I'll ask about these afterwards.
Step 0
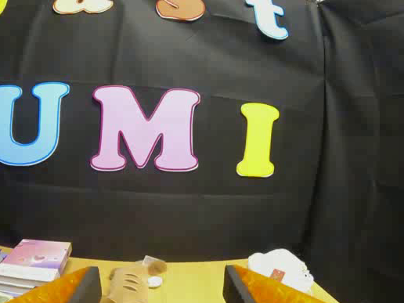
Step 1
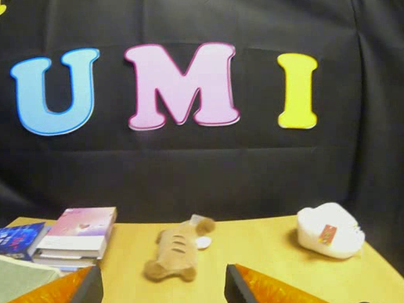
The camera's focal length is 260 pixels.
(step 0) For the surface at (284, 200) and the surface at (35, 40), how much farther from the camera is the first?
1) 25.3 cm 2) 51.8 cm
1
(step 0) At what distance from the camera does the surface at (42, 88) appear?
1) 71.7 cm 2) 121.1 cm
1
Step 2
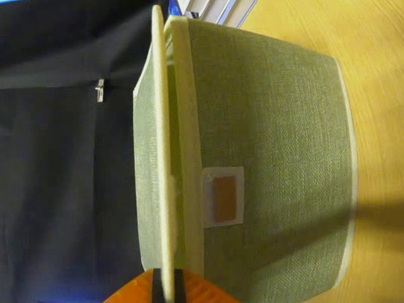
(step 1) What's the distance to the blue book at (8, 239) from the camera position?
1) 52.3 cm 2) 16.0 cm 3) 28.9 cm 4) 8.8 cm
1
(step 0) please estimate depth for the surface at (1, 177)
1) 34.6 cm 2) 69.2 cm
2
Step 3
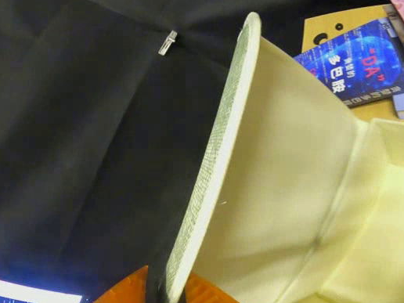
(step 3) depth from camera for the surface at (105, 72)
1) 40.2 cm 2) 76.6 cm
2
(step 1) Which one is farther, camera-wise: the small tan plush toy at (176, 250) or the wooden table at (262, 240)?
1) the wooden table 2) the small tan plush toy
1
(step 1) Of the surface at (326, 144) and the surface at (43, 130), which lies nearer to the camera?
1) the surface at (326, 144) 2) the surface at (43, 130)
2
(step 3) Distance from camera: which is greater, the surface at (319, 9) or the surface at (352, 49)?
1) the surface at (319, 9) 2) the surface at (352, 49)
1
